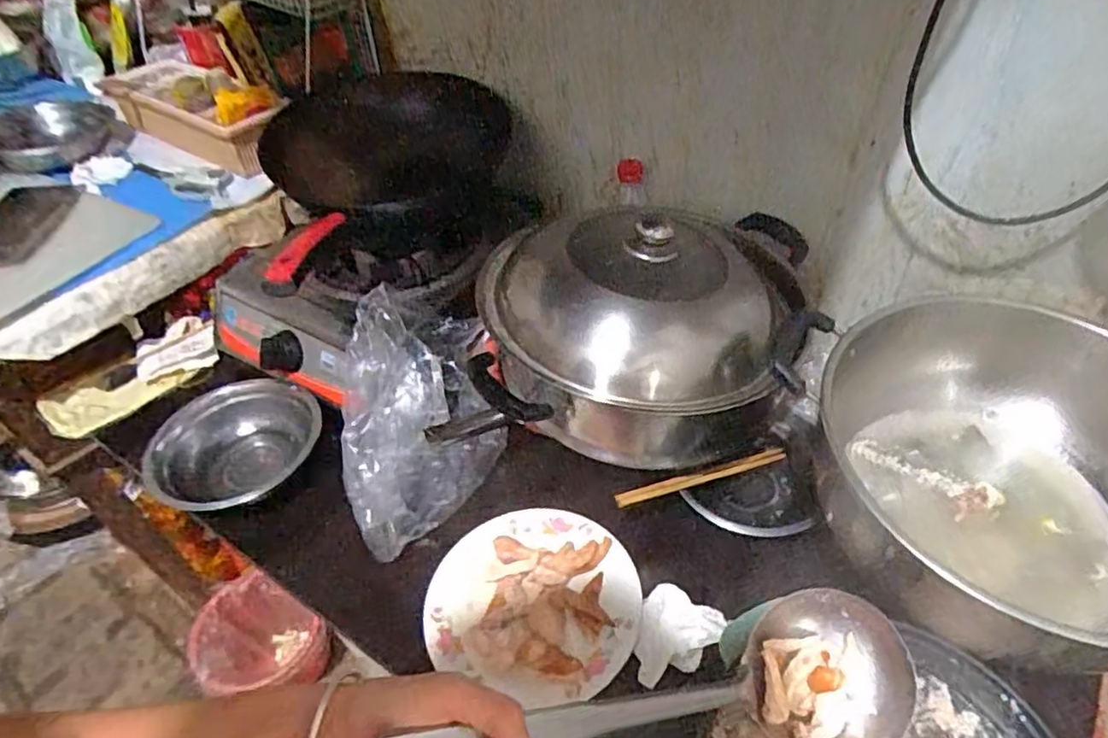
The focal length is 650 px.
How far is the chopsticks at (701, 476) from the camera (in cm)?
68.4
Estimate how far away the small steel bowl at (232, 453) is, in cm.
73.5
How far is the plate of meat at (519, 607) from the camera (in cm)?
62.2
